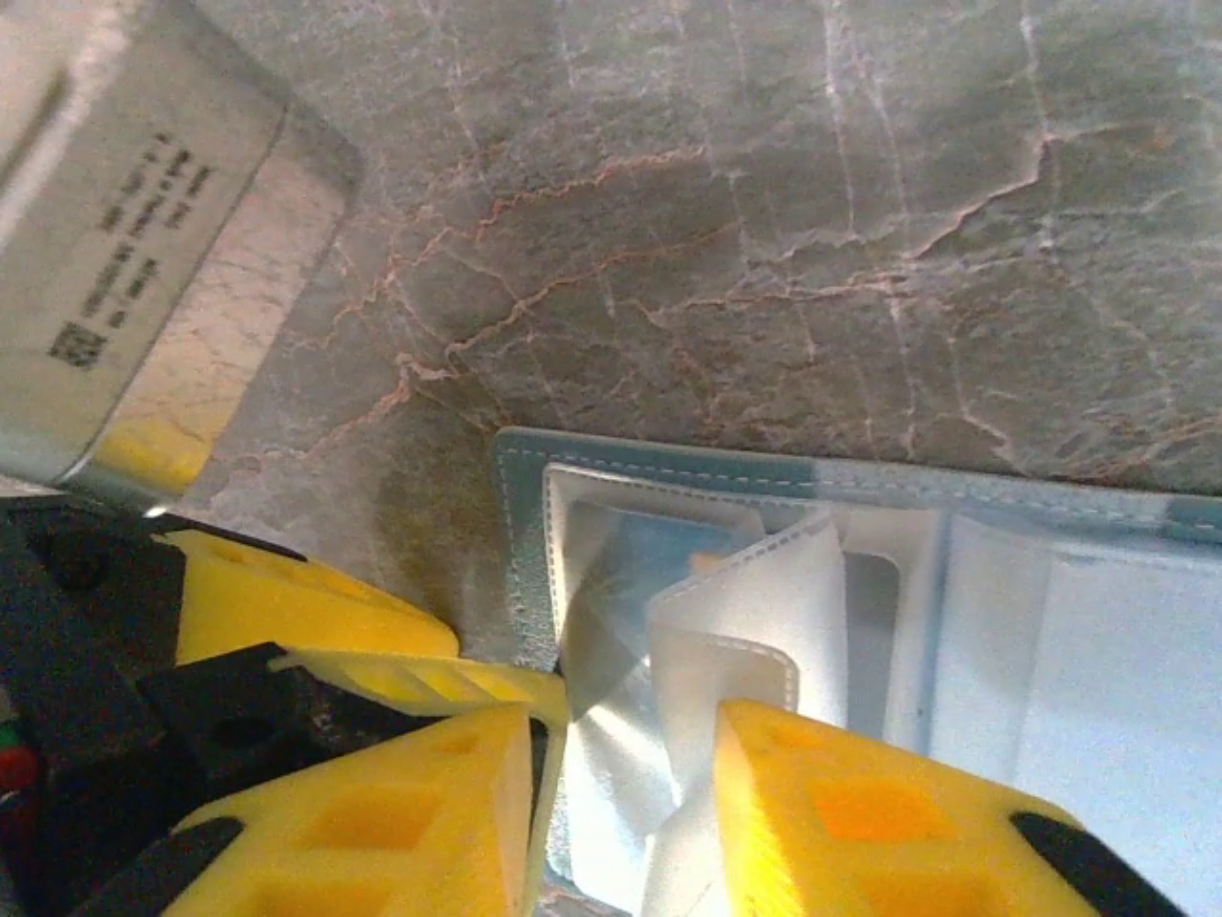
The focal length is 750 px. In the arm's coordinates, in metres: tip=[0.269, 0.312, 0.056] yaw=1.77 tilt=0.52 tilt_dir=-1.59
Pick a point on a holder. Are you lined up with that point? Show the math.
Holder: pixel (526, 495)
Spot straight below the gripper: (659, 686)
Offset right in the image ≈ -0.040 m
Offset up in the image ≈ 0.011 m
Image right, in the arm's axes = (cos(yaw), sin(yaw)) = (cos(1.77), sin(1.77)) = (-0.198, 0.980)
Image up, in the arm's axes = (-sin(yaw), cos(yaw)) = (-0.980, -0.198)
Move = offset right · image right + offset up · image up = -0.040 · (-0.198, 0.980) + 0.011 · (-0.980, -0.198) = (-0.003, -0.041) m
New position = tip + move = (0.269, 0.312) + (-0.003, -0.041) = (0.266, 0.271) m
Distance to move = √((-0.003)² + (-0.041)²) = 0.041 m
Lined up (within 0.02 m)? 0.041 ≥ 0.02, so no
